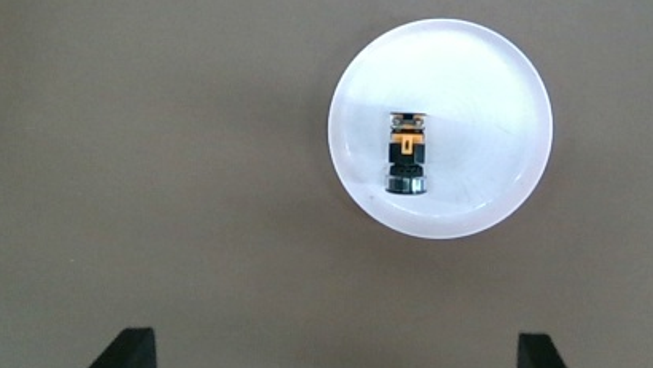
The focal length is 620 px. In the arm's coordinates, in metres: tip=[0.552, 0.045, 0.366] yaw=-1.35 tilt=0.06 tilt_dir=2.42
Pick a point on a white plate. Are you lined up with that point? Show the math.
White plate: at (454, 72)
Where the gripper would land: (385, 129)
Error right in the picture ≈ 0.058 m
Error up in the picture ≈ 0.048 m
Picture right, in the arm's axes = (cos(yaw), sin(yaw)) = (cos(-1.35), sin(-1.35)) = (0.219, -0.976)
Picture up, in the arm's axes = (-sin(yaw), cos(yaw)) = (0.976, 0.219)
Move = error right × picture right + error up × picture up = 0.058 × (0.219, -0.976) + 0.048 × (0.976, 0.219) = (0.060, -0.046) m
Target = tip + move = (0.552, 0.045) + (0.060, -0.046) = (0.612, -0.001) m
Distance to move = √(0.060² + (-0.046)²) = 0.076 m
Lined up (within 0.02 m)? 0.076 ≥ 0.02, so no
